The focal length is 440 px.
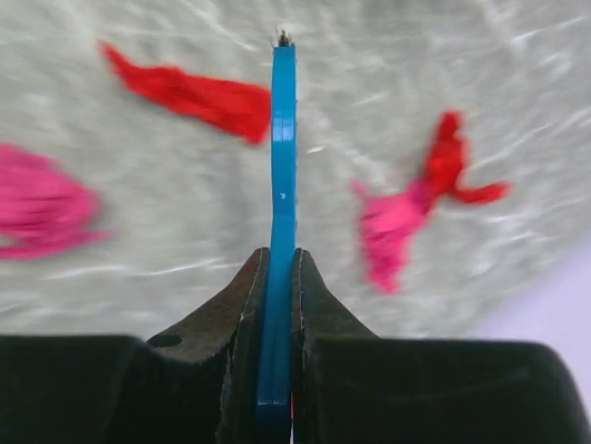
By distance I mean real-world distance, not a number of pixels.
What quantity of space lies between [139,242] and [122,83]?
0.334 feet

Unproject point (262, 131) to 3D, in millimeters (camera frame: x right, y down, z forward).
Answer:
(-23, -63, 301)

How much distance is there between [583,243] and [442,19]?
336mm

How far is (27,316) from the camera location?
0.895ft

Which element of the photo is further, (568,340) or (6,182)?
(568,340)

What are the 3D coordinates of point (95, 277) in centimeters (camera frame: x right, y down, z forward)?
(-13.0, 3.6, 28.5)

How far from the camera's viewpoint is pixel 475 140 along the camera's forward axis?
396 mm

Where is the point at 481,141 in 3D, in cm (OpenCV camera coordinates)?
(17.1, -7.4, 39.9)

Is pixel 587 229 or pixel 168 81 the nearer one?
pixel 168 81

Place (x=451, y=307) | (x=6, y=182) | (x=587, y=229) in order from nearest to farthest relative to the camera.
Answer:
(x=6, y=182) < (x=451, y=307) < (x=587, y=229)

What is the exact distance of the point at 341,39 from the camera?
315 millimetres

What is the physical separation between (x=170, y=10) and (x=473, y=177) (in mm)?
296

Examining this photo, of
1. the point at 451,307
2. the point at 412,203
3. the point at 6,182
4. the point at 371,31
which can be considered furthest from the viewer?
the point at 451,307

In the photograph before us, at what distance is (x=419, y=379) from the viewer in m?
0.032

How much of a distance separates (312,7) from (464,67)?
151 millimetres

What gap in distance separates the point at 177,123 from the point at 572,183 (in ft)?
1.397

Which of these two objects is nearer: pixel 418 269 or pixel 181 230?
pixel 181 230

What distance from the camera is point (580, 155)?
46.7cm

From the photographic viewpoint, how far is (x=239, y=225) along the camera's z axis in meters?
0.319

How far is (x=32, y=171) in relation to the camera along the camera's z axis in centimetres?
25.3

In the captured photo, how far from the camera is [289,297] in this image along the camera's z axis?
11.2cm

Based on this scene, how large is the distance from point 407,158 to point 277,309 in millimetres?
285

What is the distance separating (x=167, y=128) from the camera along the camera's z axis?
0.917 ft
